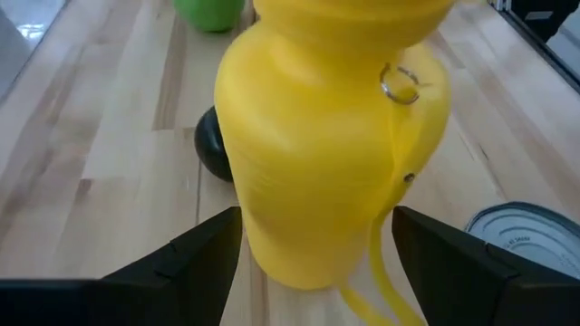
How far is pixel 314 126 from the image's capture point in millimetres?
82

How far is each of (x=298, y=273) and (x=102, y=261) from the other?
0.406 feet

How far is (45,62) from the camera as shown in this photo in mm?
286

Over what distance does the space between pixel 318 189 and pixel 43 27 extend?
1.287 feet

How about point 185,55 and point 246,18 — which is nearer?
point 185,55

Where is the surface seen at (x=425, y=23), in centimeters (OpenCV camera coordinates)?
(3.0, -3.3, 6.6)

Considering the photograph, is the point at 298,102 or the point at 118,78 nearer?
the point at 298,102

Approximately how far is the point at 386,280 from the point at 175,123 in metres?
0.200

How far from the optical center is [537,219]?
6.87 inches

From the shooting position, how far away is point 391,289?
17.5cm

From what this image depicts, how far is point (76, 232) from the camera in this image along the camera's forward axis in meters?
0.190

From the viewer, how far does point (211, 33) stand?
324mm

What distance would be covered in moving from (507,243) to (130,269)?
0.625ft

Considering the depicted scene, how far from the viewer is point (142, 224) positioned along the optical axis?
0.195 meters

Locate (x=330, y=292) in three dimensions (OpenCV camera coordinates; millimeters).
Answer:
(23, 76, 175)

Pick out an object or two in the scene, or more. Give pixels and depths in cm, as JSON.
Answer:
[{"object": "bottle", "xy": [331, 144], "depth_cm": 8.2}]

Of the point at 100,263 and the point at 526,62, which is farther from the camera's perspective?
the point at 526,62

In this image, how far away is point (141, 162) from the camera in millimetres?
223
